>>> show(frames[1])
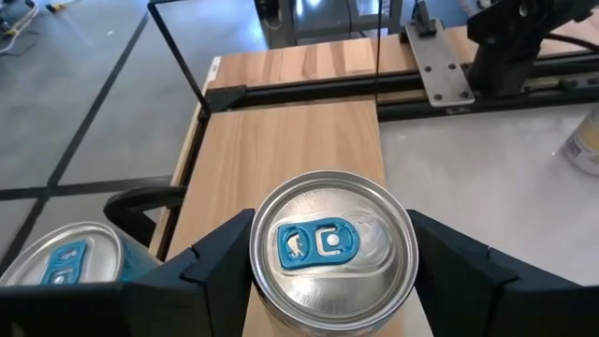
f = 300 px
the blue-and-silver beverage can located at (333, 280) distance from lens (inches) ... 3.9
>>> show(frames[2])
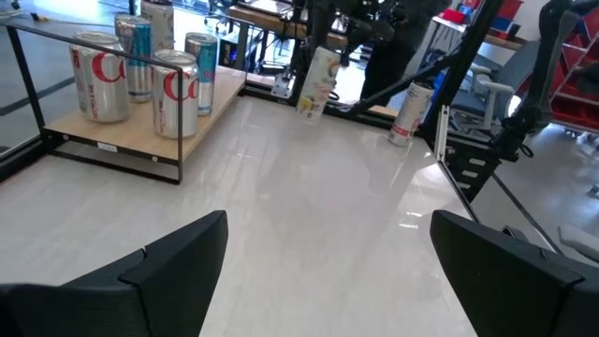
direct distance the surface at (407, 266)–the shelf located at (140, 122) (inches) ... 18.9
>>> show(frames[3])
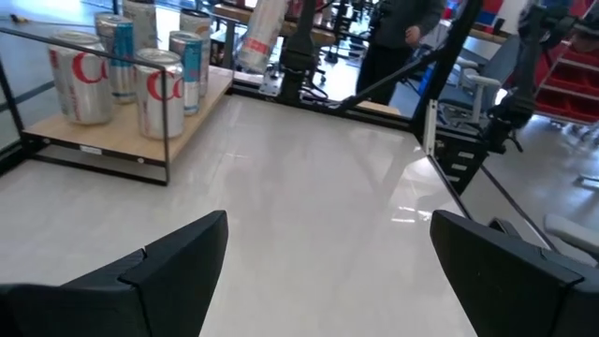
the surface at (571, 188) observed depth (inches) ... 112.3
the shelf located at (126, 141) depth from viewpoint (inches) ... 17.5
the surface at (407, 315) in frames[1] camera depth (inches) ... 9.5
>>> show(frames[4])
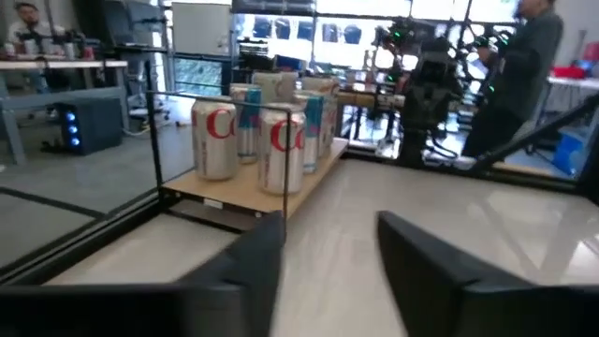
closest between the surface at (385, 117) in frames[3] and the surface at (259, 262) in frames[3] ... surface at (259, 262) in frames[3]
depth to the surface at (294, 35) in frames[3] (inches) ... 29.9
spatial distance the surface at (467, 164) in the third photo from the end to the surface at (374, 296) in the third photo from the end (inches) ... 30.5
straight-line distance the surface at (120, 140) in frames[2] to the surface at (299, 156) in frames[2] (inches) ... 12.9
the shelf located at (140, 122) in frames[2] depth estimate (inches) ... 19.4
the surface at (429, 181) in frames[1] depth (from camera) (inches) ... 12.3
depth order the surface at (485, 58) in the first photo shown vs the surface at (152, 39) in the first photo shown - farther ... surface at (152, 39) in the first photo shown
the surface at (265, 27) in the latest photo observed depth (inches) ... 130.2
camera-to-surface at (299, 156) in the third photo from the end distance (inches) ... 25.1
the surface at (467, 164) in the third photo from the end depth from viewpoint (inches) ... 39.2
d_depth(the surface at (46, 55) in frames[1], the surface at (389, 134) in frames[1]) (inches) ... 81.6
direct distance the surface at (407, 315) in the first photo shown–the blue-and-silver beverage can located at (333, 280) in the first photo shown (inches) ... 7.1
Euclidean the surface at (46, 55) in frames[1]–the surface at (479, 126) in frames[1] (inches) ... 126.6
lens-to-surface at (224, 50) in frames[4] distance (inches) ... 134.6
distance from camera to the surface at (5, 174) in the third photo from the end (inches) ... 15.3
